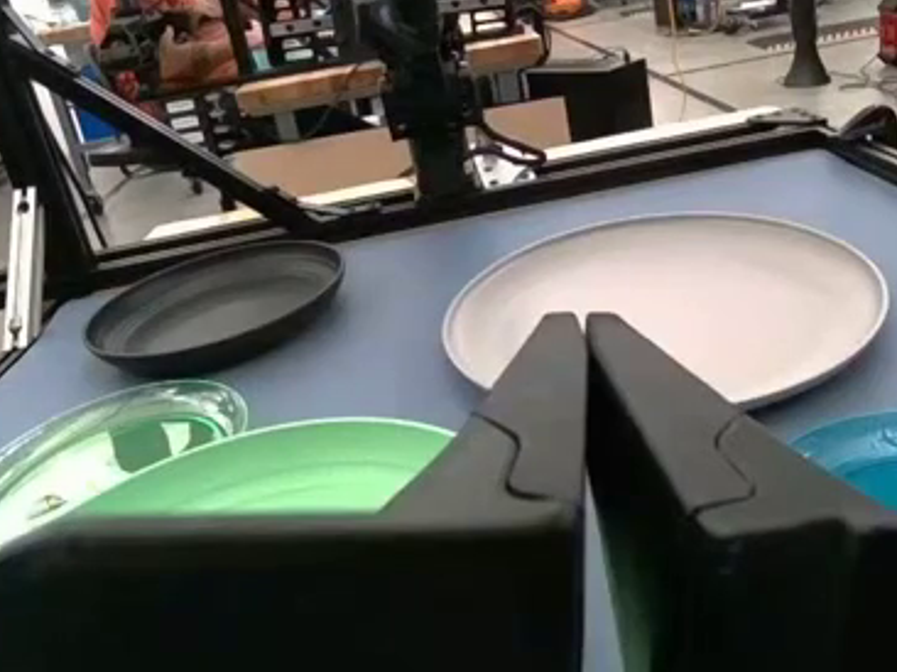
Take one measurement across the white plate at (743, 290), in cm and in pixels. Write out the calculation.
Real size ≈ 25.9 cm
Edge pixels: (464, 289), (882, 321)
Size in the image = √((882 - 464)² + (321 - 289)²) = 419 px
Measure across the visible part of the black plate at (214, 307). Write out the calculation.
Real size ≈ 18.8 cm
Edge pixels: (92, 352), (341, 269)
Size in the image = √((341 - 92)² + (352 - 269)²) = 262 px
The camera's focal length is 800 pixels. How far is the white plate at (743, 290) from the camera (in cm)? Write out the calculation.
Depth = focal length × real size / size in the image = 800 × 25.9 / 419 = 49.5 cm
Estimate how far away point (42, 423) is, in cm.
51.2
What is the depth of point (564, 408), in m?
0.075
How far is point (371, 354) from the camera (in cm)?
51.9
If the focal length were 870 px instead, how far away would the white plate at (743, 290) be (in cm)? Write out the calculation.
Depth = focal length × real size / size in the image = 870 × 25.9 / 419 = 53.8 cm
